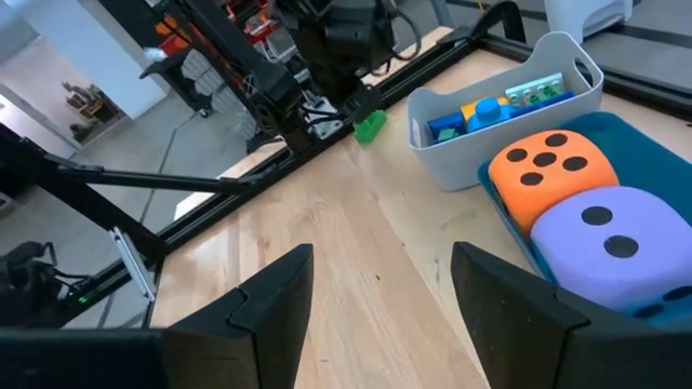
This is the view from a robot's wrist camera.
Pushing a blind up over this picture from the bottom, which disappears first: the purple die at (606, 243) or the orange die at (546, 162)?
the purple die
Which half of the picture would contain the orange die at (546, 162), left or right, after a flip that keeps the left and right edges where they are?
right
If the gripper sweeps from the far right of the camera view to the far left, does it pass the purple die at (606, 243) after or before passing its current position?
before
